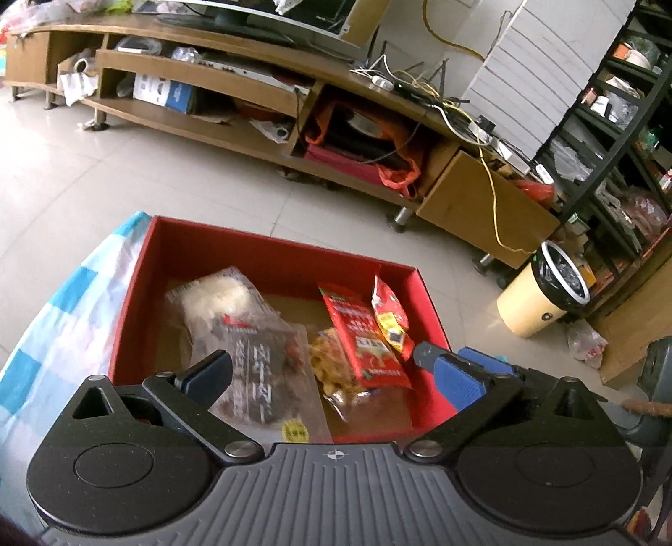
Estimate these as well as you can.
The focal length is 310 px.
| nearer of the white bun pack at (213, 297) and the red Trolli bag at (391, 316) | the white bun pack |
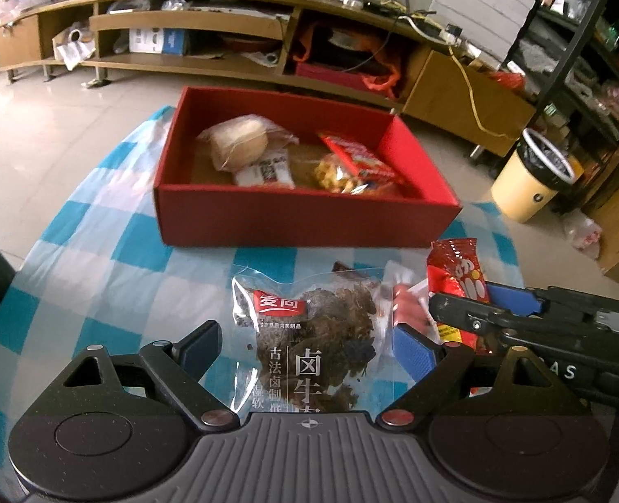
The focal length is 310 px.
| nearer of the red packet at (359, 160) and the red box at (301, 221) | the red box |
